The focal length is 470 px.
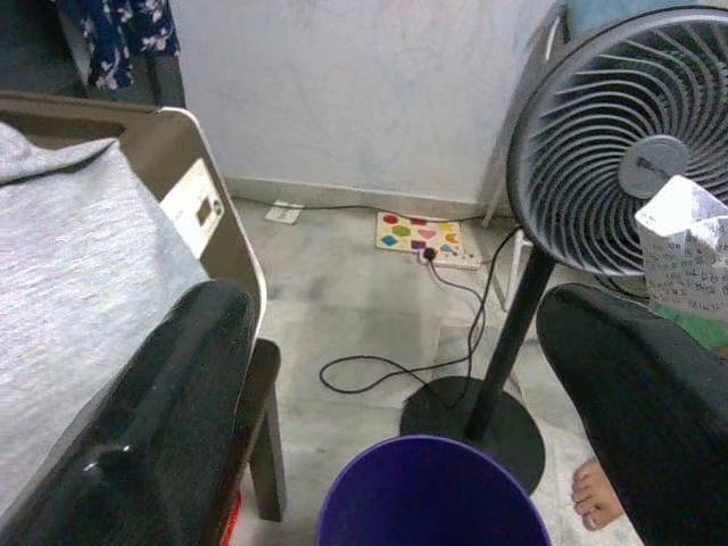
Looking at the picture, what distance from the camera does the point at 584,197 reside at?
0.48m

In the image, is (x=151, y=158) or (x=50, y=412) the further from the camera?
(x=151, y=158)

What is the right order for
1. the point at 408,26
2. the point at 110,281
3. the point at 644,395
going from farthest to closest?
the point at 408,26, the point at 110,281, the point at 644,395

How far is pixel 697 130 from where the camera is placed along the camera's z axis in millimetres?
431

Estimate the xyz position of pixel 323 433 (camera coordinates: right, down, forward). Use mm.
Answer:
(-90, 324, 942)

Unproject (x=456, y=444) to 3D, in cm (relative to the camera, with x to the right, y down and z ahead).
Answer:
(11.9, 22.7, 62.0)

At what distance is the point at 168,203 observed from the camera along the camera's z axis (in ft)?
1.01

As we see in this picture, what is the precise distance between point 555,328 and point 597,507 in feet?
3.19

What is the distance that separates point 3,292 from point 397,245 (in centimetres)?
128.7

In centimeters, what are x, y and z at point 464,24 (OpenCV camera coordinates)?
(26.3, -68.0, 124.4)

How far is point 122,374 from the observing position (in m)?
0.07

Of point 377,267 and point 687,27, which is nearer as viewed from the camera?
point 687,27

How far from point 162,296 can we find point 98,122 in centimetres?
19.9

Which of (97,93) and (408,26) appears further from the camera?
(408,26)

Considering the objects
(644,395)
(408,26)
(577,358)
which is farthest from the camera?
(408,26)

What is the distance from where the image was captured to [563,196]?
483 mm

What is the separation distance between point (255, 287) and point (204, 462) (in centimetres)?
37.7

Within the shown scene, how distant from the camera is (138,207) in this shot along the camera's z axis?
23.2cm

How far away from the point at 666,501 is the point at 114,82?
0.97 m

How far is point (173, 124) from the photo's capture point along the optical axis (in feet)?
1.13

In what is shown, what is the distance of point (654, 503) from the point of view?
0.07 m

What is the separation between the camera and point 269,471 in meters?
0.70
